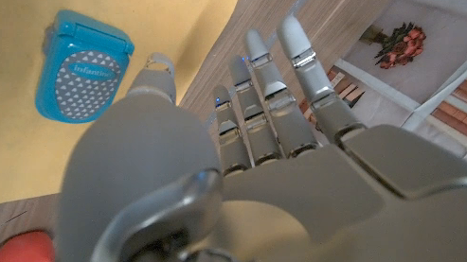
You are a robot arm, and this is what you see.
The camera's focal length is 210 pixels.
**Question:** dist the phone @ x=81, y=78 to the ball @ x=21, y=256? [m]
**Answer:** 0.23

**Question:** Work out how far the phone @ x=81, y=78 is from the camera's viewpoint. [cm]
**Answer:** 16

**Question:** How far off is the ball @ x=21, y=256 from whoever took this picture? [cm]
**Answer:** 24

